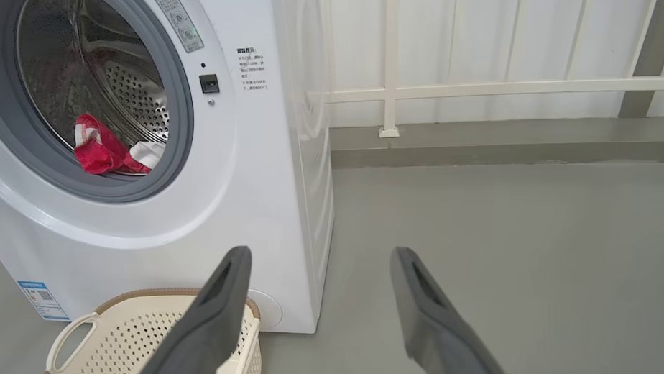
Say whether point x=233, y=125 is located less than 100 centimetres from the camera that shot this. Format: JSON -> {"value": true}
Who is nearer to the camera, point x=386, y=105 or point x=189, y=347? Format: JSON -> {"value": "point x=189, y=347"}
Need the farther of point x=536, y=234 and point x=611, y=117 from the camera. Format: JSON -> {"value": "point x=611, y=117"}
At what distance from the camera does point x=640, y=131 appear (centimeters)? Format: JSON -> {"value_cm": 119.3}
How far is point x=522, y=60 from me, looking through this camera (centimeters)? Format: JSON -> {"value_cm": 121.4}
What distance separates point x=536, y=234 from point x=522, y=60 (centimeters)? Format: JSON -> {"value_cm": 65.3}
